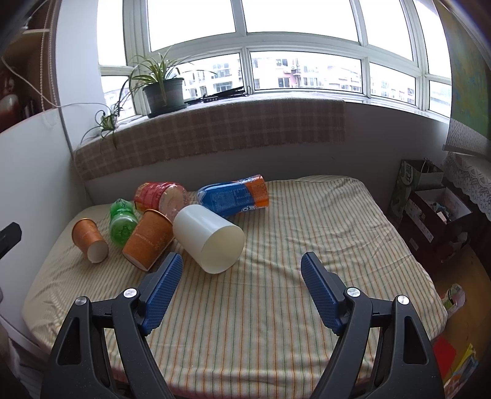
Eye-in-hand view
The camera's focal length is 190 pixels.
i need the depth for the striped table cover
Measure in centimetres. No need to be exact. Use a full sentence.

The striped table cover has a depth from the camera of 18 centimetres.

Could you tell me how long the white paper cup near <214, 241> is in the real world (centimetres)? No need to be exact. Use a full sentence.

The longest side of the white paper cup near <214, 241> is approximately 11 centimetres.

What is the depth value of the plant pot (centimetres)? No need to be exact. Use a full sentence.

Relative to the camera, the plant pot sits at a depth of 49 centimetres.

